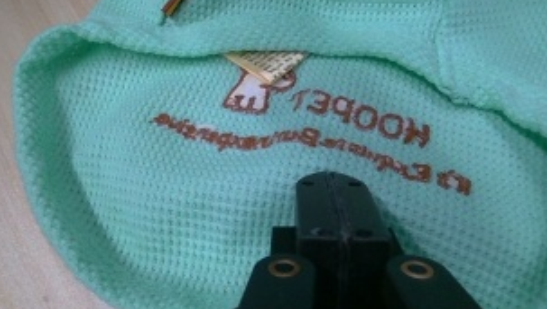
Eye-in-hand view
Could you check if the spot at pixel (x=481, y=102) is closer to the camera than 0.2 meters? yes
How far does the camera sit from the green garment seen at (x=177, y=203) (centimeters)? about 9.4 centimeters
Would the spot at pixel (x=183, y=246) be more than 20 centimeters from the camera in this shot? no
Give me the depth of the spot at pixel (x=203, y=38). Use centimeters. about 14.1 centimeters
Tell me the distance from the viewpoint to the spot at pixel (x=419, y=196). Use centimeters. about 9.1 centimeters
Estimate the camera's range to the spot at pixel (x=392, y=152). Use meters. about 0.096 meters
